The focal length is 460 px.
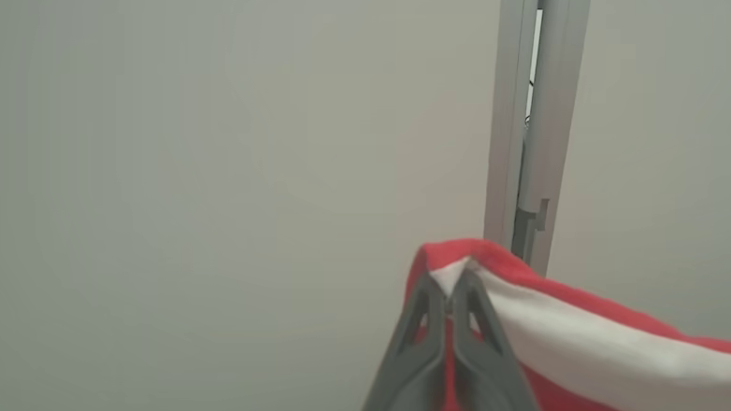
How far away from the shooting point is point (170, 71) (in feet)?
1.241

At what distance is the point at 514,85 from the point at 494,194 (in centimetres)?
9.8

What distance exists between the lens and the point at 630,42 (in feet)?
1.224

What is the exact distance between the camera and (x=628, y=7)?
0.365 metres

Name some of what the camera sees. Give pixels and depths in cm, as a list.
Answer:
- grey post (540, 82): 38.6 cm

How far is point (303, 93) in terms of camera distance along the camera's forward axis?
0.383 meters

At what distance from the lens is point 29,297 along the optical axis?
43.7 cm

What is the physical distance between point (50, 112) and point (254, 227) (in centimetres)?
16.5

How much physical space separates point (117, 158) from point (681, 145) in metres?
0.494

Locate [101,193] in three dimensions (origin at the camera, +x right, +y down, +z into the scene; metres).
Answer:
(-0.207, -0.008, 0.408)

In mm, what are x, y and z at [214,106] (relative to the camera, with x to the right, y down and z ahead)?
(-113, -75, 386)

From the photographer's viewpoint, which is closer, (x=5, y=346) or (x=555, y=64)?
(x=555, y=64)

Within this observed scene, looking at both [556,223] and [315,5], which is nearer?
[315,5]

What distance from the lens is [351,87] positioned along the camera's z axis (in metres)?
0.381

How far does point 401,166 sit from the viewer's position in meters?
0.402

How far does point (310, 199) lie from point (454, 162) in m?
0.129

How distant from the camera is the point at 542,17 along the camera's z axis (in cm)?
37.0
